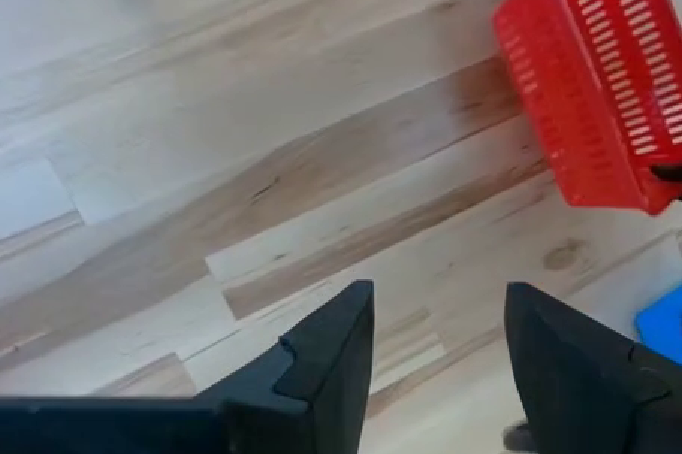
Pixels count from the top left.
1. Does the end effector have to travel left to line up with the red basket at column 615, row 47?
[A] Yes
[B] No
B
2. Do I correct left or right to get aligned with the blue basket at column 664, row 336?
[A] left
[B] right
B
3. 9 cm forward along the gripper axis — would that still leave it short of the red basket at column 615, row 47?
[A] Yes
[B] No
A
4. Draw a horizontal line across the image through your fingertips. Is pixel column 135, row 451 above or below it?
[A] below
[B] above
A
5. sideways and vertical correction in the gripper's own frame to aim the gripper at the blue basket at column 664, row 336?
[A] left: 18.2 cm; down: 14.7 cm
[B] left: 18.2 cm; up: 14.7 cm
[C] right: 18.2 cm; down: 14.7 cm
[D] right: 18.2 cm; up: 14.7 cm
C
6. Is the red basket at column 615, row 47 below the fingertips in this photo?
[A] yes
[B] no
B
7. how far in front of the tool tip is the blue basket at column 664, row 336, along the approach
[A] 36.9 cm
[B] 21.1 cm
B
